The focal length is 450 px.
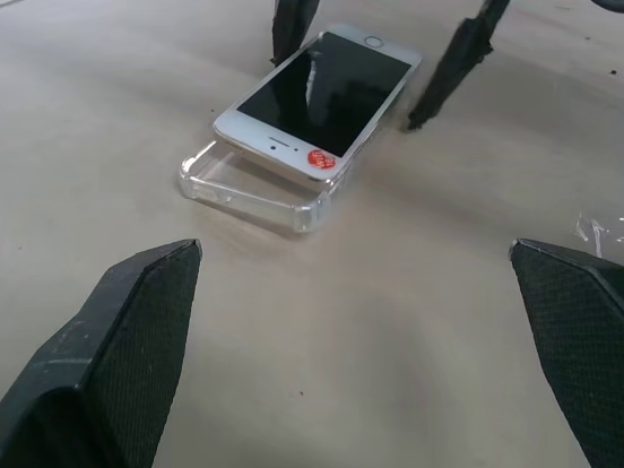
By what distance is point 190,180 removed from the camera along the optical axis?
15.9 centimetres

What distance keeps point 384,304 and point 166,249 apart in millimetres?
74

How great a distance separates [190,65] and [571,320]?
19.4 centimetres

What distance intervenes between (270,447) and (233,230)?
7.3 cm

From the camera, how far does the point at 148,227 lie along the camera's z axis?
147mm

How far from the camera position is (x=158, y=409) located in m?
0.074

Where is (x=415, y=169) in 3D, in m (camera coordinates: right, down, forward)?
(0.044, -0.027, 0.188)

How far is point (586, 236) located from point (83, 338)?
7.10 inches

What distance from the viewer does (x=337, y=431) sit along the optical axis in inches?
4.37

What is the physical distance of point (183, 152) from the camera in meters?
0.174

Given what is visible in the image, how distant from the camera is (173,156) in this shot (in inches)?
6.73

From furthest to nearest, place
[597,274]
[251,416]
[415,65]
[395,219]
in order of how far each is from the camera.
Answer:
[415,65] → [395,219] → [251,416] → [597,274]

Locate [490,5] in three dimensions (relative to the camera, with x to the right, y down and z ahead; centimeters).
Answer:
(7.4, -9.5, 18.3)

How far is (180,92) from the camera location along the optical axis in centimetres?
19.6

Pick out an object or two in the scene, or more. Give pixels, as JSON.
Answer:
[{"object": "clear plastic phone case", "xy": [243, 189]}]

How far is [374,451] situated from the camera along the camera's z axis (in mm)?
109

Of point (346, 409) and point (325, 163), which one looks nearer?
point (346, 409)

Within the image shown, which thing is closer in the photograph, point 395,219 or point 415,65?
point 395,219
